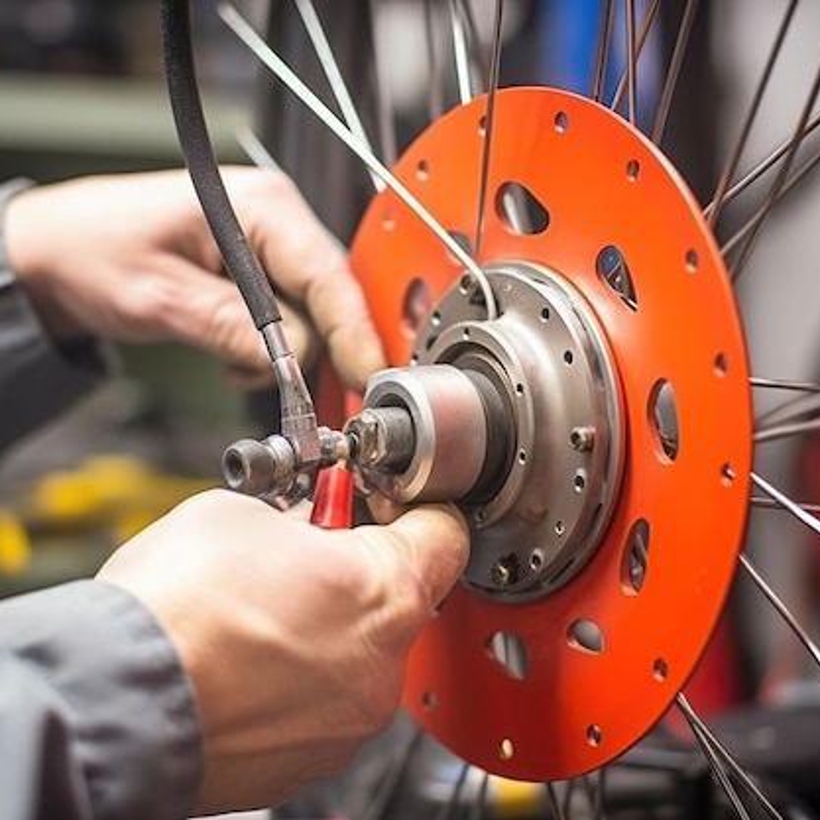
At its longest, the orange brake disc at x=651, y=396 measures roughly 9.3 in.
